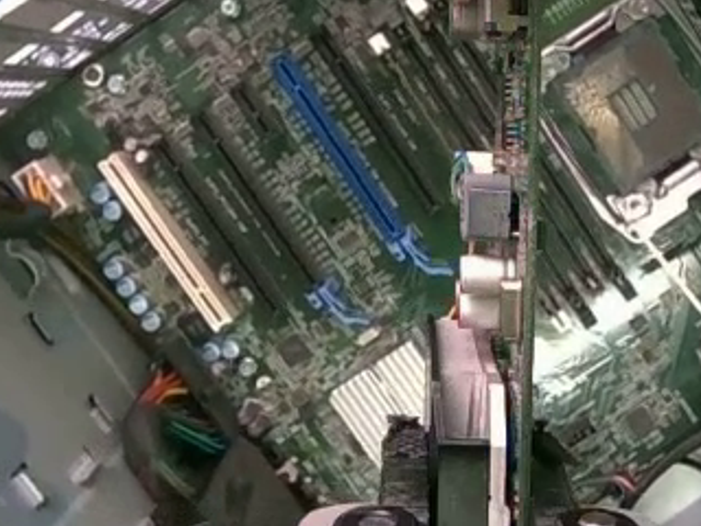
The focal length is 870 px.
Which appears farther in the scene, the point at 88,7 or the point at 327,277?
the point at 327,277

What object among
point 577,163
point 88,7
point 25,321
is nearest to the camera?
point 88,7

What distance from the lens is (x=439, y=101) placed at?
1.178ft

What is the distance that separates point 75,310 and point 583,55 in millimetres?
235

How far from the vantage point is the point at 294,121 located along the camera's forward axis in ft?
1.20

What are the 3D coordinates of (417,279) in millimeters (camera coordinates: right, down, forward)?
(30, 7, 377)

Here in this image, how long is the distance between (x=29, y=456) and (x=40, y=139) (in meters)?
0.15

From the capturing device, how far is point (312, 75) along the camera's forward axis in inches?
14.30

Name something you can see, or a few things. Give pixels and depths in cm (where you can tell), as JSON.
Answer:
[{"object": "motherboard", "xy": [279, 288], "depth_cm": 38.2}, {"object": "gpu", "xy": [489, 312]}, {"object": "processor socket", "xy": [640, 93], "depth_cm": 35.5}]

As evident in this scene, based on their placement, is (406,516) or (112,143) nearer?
(406,516)

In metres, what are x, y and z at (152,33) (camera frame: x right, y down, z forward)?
(-0.083, -0.097, 0.367)

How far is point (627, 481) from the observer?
14.86 inches

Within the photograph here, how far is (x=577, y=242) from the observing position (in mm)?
368

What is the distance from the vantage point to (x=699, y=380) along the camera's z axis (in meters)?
0.38

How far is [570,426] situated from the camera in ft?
1.27

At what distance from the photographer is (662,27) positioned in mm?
350

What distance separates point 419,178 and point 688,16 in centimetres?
13.4

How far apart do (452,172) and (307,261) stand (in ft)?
0.24
